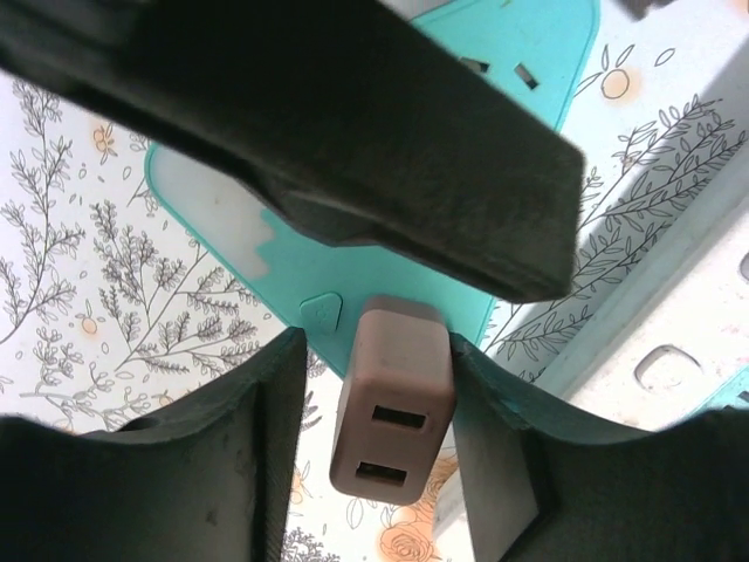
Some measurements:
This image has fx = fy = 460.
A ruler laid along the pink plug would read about 0.06 m.
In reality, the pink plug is 0.03 m wide.
